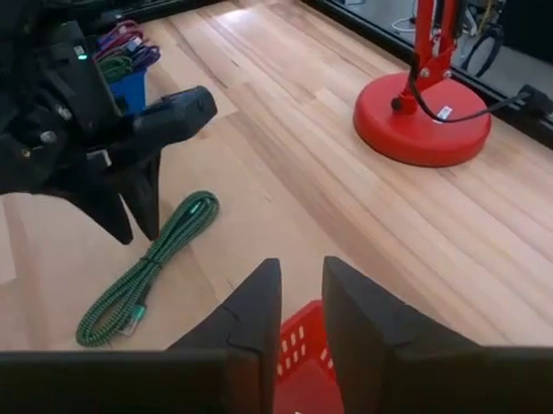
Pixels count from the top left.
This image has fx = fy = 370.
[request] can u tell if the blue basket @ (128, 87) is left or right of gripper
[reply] left
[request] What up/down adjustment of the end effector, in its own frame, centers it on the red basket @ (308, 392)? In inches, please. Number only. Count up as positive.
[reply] -5.8
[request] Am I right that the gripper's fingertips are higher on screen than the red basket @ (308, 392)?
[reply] yes
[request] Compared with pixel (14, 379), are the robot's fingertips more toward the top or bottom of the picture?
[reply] top
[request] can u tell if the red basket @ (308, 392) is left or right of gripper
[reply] right
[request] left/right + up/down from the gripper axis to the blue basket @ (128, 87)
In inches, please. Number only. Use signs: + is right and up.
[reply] (-6.7, 1.4)
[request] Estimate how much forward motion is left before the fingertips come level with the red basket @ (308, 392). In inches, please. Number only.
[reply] 3.7
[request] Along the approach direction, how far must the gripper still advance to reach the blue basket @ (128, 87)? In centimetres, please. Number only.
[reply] 34.7
